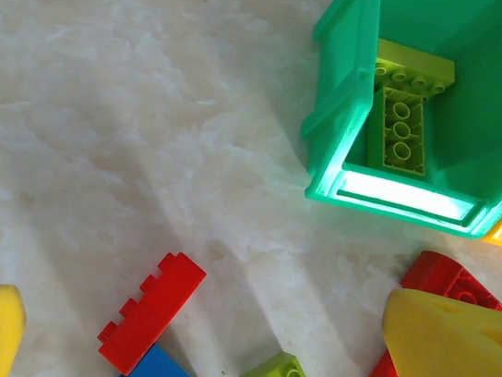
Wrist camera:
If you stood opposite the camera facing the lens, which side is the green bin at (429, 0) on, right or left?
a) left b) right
a) left
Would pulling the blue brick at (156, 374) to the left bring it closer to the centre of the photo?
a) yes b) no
b) no
